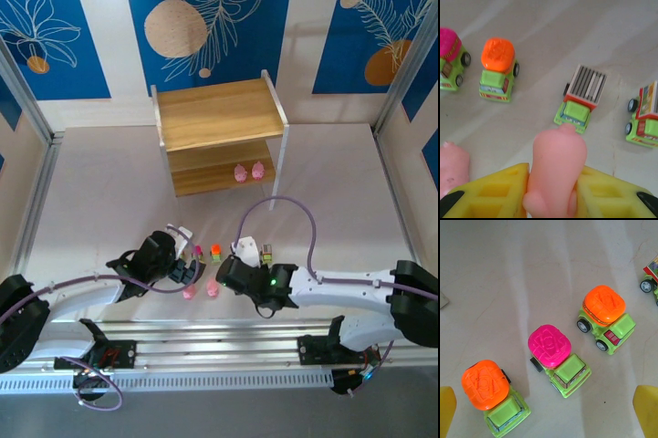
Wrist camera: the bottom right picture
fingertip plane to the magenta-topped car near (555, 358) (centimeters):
3.0
